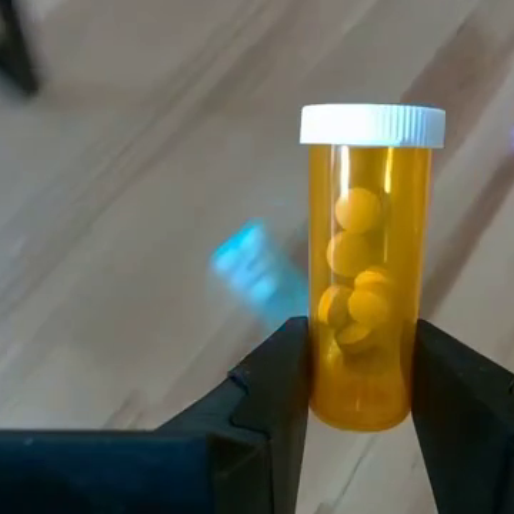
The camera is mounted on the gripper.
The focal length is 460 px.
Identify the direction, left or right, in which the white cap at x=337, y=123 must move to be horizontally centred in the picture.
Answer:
left
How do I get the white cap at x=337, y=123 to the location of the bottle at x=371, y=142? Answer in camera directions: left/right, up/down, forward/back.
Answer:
0.6 cm to the right; 0.3 cm down; 0.0 cm back
